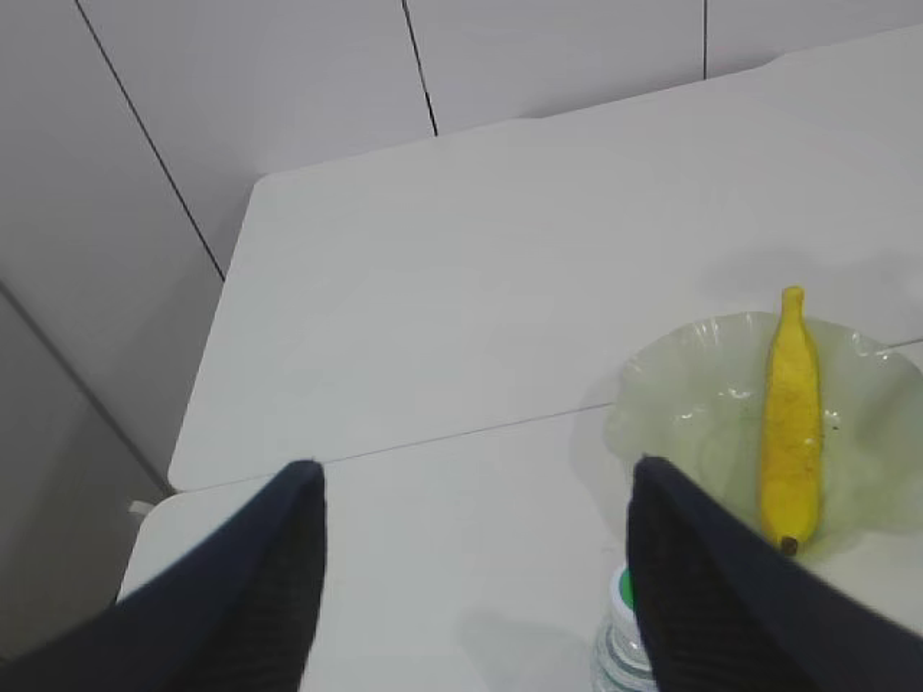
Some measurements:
Wrist camera view: which way, up or down, to aim the gripper at the bottle at column 620, row 659?
[A] up [B] down
B
Do I correct left or right to get aligned with the bottle at column 620, row 659?
[A] left [B] right
B
Where is the banana at column 793, row 433 left-right relative to the gripper fingers, and how far?
[A] left 0.222m [B] right 0.222m
B
